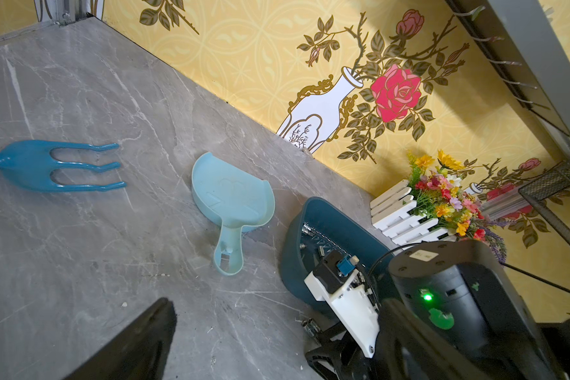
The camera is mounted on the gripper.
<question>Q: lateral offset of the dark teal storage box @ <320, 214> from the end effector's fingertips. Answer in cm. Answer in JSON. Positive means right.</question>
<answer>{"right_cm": 8.8}</answer>
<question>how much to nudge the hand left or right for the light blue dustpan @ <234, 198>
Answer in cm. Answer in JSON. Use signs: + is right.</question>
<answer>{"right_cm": -6.7}</answer>
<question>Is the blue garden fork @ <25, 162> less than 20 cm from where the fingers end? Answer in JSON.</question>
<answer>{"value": false}</answer>
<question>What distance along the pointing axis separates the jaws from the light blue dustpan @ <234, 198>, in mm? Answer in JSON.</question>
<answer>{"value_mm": 259}</answer>
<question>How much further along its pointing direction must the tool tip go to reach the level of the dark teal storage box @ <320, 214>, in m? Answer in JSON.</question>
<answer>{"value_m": 0.280}</answer>
